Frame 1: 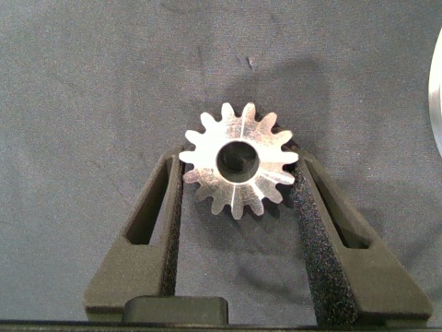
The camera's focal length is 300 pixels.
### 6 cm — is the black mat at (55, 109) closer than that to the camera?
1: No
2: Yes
1: No

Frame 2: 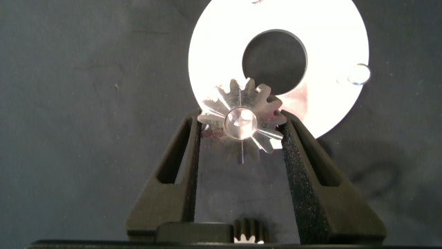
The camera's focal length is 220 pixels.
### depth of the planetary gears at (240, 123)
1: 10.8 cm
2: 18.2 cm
1: 10.8 cm

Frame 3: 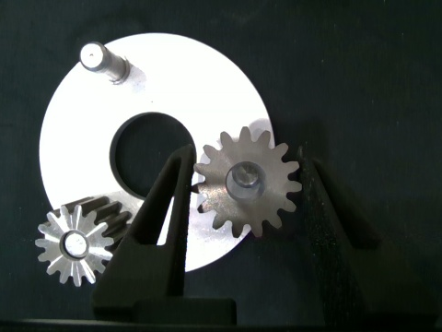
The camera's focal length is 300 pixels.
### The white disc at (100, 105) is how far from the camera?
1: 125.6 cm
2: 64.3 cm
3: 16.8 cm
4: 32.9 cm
3: 16.8 cm

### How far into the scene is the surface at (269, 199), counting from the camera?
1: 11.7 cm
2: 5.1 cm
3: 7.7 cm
1: 11.7 cm

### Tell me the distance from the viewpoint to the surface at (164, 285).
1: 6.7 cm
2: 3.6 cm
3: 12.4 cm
1: 6.7 cm

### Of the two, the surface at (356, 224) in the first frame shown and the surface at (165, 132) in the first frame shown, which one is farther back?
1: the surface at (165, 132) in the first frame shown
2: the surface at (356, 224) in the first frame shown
1: the surface at (165, 132) in the first frame shown

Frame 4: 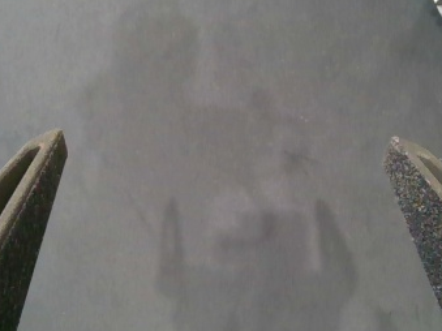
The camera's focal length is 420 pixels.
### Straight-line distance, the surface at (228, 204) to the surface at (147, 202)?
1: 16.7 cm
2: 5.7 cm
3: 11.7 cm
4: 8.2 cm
2: 5.7 cm

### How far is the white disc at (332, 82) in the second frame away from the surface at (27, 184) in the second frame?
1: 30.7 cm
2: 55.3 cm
1: 30.7 cm

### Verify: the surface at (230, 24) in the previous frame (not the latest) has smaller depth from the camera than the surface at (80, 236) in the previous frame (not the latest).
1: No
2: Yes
1: No

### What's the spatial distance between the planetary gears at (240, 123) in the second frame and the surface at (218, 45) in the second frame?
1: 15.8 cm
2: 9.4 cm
2: 9.4 cm

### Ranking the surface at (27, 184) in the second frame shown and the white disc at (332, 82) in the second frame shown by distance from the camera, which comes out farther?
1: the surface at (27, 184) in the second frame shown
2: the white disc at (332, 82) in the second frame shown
1: the surface at (27, 184) in the second frame shown

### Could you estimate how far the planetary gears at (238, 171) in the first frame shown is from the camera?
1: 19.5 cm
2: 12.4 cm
2: 12.4 cm

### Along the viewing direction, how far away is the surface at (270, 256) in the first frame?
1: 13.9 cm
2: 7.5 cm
1: 13.9 cm

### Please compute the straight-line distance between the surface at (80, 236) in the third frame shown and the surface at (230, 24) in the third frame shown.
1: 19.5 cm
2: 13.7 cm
2: 13.7 cm

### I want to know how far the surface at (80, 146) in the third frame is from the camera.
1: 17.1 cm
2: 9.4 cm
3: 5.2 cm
1: 17.1 cm

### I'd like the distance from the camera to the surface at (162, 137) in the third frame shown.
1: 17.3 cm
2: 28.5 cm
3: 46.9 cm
1: 17.3 cm

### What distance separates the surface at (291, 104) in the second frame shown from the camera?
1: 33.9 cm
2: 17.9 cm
2: 17.9 cm

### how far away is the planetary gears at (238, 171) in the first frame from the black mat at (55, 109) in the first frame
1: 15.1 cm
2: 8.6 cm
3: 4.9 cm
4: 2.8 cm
2: 8.6 cm

